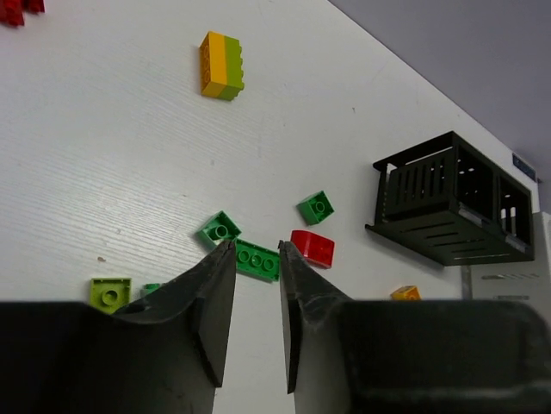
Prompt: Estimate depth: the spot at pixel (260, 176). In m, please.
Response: 0.411 meters

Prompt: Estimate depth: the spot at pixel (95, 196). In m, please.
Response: 0.314 meters

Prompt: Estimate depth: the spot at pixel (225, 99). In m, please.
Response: 0.407 meters

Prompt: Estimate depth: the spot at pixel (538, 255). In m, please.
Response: 0.483 meters

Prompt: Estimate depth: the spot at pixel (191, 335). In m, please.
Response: 0.073 meters

